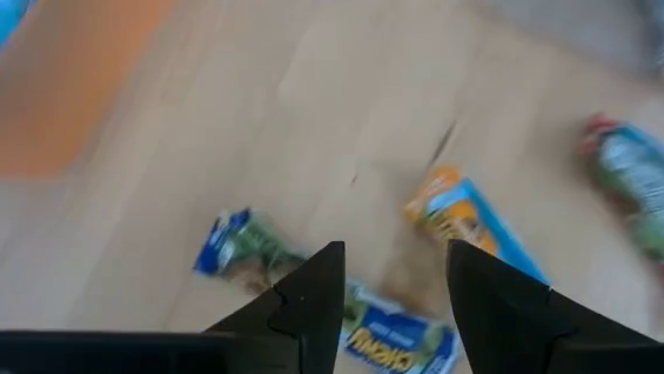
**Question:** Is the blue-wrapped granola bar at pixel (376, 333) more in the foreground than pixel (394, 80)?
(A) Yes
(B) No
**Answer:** (A) Yes

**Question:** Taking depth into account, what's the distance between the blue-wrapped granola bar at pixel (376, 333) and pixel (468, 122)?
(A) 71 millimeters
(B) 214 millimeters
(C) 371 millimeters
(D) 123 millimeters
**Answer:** (D) 123 millimeters

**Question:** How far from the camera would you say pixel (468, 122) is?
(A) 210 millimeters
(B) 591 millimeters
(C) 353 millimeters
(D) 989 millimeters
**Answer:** (A) 210 millimeters

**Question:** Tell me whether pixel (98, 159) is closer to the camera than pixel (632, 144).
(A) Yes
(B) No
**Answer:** (B) No

